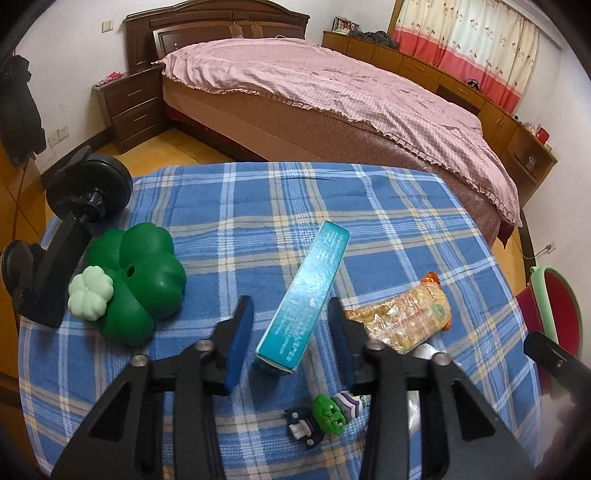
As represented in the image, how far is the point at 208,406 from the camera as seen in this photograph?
0.05 metres

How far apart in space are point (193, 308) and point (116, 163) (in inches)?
5.45

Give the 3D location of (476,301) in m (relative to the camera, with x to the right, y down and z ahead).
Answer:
(0.187, 0.058, 0.170)

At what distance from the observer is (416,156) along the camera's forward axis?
0.57 meters

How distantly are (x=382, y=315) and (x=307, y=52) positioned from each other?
204.6 cm

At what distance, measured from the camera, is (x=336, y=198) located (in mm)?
223

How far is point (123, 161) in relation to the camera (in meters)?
1.05

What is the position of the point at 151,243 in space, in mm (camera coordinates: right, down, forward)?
(-99, 0, 137)

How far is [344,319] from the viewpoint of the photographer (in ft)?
0.32

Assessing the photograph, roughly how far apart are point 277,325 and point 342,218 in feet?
0.46

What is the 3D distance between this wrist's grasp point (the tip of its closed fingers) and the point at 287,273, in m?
0.04

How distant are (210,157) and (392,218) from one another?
3.743 ft

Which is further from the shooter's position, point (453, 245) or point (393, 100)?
point (393, 100)

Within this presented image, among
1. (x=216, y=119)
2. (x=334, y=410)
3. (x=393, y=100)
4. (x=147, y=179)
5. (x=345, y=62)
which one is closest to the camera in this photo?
(x=334, y=410)

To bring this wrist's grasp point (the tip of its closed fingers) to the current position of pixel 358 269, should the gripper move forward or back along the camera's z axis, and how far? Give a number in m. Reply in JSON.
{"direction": "forward", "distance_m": 0.047}

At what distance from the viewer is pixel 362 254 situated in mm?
187

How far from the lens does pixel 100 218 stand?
0.14m

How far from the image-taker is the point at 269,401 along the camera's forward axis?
113 millimetres

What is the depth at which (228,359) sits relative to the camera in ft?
0.23

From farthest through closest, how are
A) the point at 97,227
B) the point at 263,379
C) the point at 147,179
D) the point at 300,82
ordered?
1. the point at 300,82
2. the point at 147,179
3. the point at 97,227
4. the point at 263,379

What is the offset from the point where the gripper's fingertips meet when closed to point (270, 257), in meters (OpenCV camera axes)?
(-0.017, -0.025, 0.043)

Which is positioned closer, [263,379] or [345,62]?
[263,379]

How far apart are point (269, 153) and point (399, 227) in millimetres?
803

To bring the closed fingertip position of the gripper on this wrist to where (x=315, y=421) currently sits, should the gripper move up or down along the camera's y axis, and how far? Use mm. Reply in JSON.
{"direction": "down", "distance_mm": 65}

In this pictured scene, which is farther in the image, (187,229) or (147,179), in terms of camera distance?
(147,179)

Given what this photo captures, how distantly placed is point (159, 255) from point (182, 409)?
4.44 inches

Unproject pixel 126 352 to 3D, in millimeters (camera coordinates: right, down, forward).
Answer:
(-114, 74, 111)
